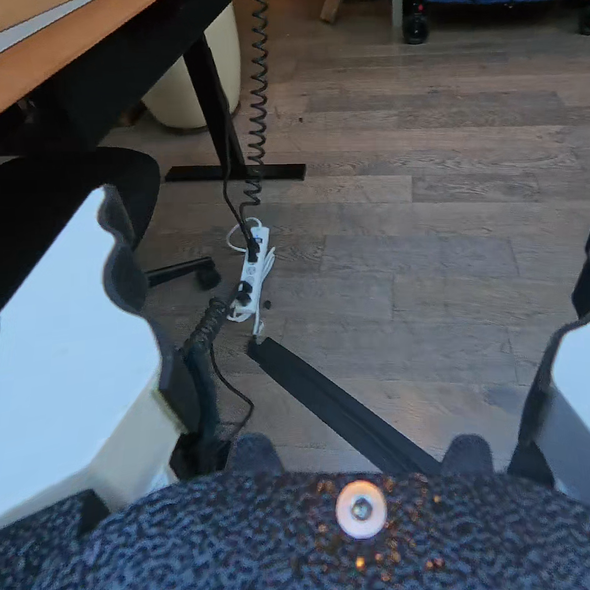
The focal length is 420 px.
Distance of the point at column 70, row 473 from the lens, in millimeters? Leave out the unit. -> 67
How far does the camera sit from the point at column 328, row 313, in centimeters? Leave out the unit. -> 123.8
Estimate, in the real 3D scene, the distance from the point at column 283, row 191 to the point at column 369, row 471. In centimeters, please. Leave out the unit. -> 102.1
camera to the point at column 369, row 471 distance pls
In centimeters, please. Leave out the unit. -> 97.6
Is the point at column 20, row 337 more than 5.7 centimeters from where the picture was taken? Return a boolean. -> true
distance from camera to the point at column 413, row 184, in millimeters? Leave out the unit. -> 1509
